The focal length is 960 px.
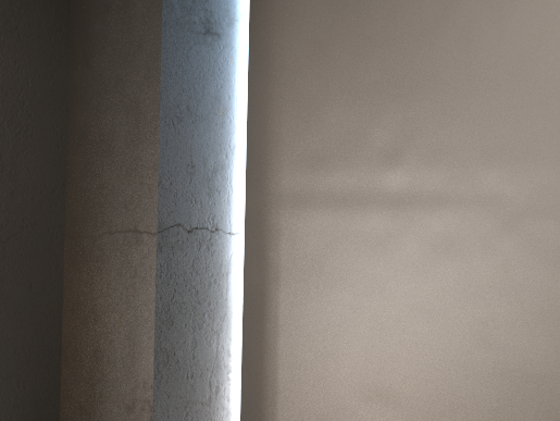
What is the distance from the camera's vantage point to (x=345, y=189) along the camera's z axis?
361cm

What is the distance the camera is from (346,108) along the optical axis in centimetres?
361

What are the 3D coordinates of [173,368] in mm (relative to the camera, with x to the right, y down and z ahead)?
(-422, 623, 3795)

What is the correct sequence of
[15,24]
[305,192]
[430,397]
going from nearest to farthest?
[430,397]
[305,192]
[15,24]

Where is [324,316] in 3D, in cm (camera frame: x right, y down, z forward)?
(17, 40, 367)

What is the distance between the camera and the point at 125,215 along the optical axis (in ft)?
12.8

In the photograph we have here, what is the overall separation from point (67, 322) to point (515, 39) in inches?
88.7

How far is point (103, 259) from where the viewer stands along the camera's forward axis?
3993 millimetres

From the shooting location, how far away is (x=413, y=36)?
3.39m

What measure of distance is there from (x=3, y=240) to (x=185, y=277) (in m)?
0.83

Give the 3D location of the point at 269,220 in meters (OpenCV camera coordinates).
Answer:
(-0.05, 0.04, 3.90)

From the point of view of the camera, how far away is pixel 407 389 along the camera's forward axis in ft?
11.1

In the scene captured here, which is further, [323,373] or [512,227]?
[323,373]

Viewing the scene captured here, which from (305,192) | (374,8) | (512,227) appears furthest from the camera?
(305,192)

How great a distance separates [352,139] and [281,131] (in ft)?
1.27

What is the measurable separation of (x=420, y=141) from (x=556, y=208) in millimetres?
566

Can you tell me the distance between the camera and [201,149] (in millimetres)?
3887

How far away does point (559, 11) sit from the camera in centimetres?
299

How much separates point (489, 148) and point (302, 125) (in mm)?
863

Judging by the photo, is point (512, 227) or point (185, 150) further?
point (185, 150)

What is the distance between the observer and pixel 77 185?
416 cm

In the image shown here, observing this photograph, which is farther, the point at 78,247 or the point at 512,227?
the point at 78,247

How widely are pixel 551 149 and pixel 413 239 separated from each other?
0.60m
